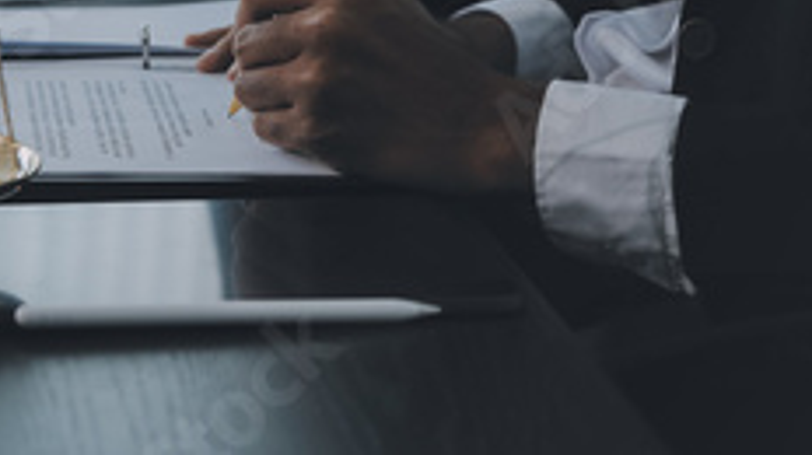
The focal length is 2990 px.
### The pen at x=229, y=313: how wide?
Around 0.8 centimetres across.

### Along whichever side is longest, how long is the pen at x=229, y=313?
About 16.1 centimetres, I think.

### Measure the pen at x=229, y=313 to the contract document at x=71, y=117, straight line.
Just about 28.5 centimetres.

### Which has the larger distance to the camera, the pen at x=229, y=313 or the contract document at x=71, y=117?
The contract document is deeper.

